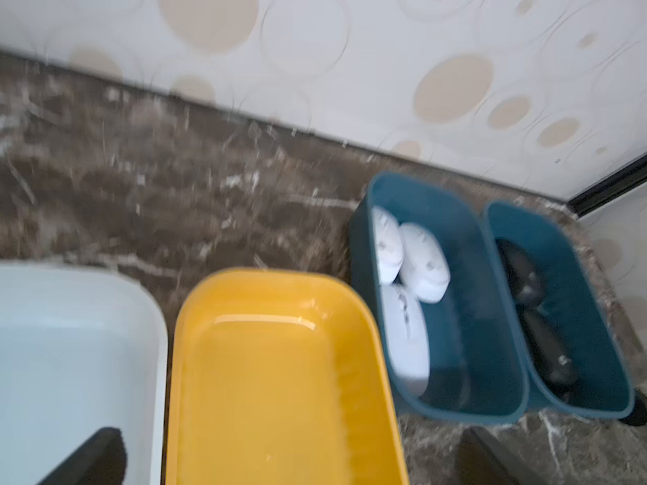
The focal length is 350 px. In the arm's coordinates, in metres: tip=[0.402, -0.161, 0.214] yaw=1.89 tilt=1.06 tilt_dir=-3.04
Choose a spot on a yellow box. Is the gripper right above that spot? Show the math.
Yellow box: pixel (288, 469)
Where the gripper would land: (188, 467)
Gap right in the image ≈ 0.080 m
Gap up in the image ≈ 0.000 m
Image right, in the arm's axes = (cos(yaw), sin(yaw)) = (cos(1.89), sin(1.89)) = (-0.314, 0.949)
Image up, in the arm's axes = (-sin(yaw), cos(yaw)) = (-0.949, -0.314)
Move = gap right × image right + gap up × image up = 0.080 × (-0.314, 0.949) + 0.000 × (-0.949, -0.314) = (-0.025, 0.076) m
Target = tip + move = (0.402, -0.161) + (-0.025, 0.076) = (0.377, -0.085) m
Length of the move = √((-0.025)² + 0.076²) = 0.080 m
Lined up (within 0.02 m)? 0.080 ≥ 0.02, so no
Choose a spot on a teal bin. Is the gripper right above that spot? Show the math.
Teal bin: pixel (476, 383)
Where the gripper would land: (188, 467)
Gap right in the image ≈ 0.290 m
Gap up in the image ≈ 0.074 m
Image right, in the arm's axes = (cos(yaw), sin(yaw)) = (cos(1.89), sin(1.89)) = (-0.314, 0.949)
Image up, in the arm's axes = (-sin(yaw), cos(yaw)) = (-0.949, -0.314)
Move = gap right × image right + gap up × image up = 0.290 × (-0.314, 0.949) + 0.074 × (-0.949, -0.314) = (-0.161, 0.252) m
Target = tip + move = (0.402, -0.161) + (-0.161, 0.252) = (0.241, 0.091) m
Length of the move = √((-0.161)² + 0.252²) = 0.299 m
Lined up (within 0.02 m)? 0.299 ≥ 0.02, so no
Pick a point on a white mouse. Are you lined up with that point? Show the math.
White mouse: pixel (425, 276)
Where the gripper would land: (188, 467)
Gap right in the image ≈ 0.233 m
Gap up in the image ≈ 0.176 m
Image right, in the arm's axes = (cos(yaw), sin(yaw)) = (cos(1.89), sin(1.89)) = (-0.314, 0.949)
Image up, in the arm's axes = (-sin(yaw), cos(yaw)) = (-0.949, -0.314)
Move = gap right × image right + gap up × image up = 0.233 × (-0.314, 0.949) + 0.176 × (-0.949, -0.314) = (-0.240, 0.166) m
Target = tip + move = (0.402, -0.161) + (-0.240, 0.166) = (0.162, 0.005) m
Length of the move = √((-0.240)² + 0.166²) = 0.292 m
Lined up (within 0.02 m)? 0.292 ≥ 0.02, so no
